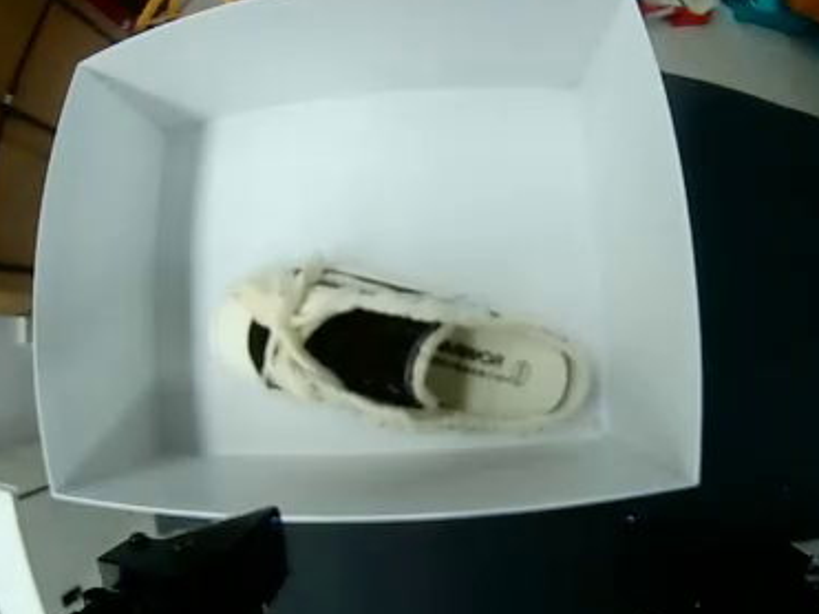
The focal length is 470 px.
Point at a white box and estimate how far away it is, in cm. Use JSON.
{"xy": [449, 133], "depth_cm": 34.0}
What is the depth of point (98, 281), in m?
0.259
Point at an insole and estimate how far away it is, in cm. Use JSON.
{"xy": [493, 369], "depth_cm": 31.6}
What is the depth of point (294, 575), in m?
0.343
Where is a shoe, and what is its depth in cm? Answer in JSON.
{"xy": [400, 354], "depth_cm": 27.3}
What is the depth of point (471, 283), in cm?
34.2
